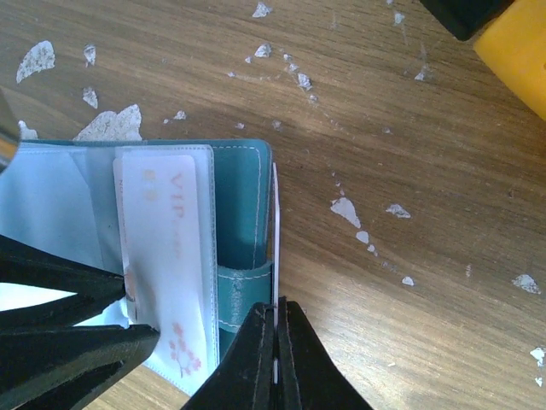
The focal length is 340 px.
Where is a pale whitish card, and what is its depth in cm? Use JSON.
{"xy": [159, 184], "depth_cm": 12.0}
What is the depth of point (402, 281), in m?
0.126
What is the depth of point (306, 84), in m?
0.127
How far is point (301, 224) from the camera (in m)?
0.133
